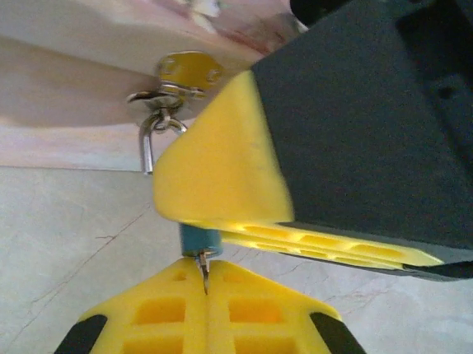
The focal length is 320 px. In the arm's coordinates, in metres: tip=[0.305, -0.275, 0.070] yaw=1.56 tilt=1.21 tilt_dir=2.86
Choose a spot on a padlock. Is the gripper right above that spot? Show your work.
Padlock: pixel (195, 240)
Going straight down, the gripper lands at: (207, 279)
Gap right in the image ≈ -0.010 m
Gap up in the image ≈ 0.006 m
Image right, in the arm's axes = (cos(yaw), sin(yaw)) = (cos(1.56), sin(1.56)) = (0.011, 1.000)
Image up, in the arm's axes = (-sin(yaw), cos(yaw)) = (-1.000, 0.011)
Move = gap right × image right + gap up × image up = -0.010 × (0.011, 1.000) + 0.006 × (-1.000, 0.011) = (-0.006, -0.010) m
Goal = tip + move = (0.305, -0.275) + (-0.006, -0.010) = (0.299, -0.285) m
Distance to move = √((-0.006)² + (-0.010)²) = 0.012 m
Lined up (within 0.02 m)? 0.012 < 0.02, so yes
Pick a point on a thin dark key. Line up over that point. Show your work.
Thin dark key: pixel (204, 267)
Going straight down, the gripper lands at: (207, 279)
Gap right in the image ≈ -0.006 m
Gap up in the image ≈ 0.000 m
Image right, in the arm's axes = (cos(yaw), sin(yaw)) = (cos(1.56), sin(1.56)) = (0.011, 1.000)
Image up, in the arm's axes = (-sin(yaw), cos(yaw)) = (-1.000, 0.011)
Move = gap right × image right + gap up × image up = -0.006 × (0.011, 1.000) + 0.000 × (-1.000, 0.011) = (0.000, -0.006) m
Goal = tip + move = (0.305, -0.275) + (0.000, -0.006) = (0.305, -0.281) m
Distance to move = √(0.000² + (-0.006)²) = 0.006 m
Lined up before moving (within 0.02 m)? 0.006 < 0.02, so yes
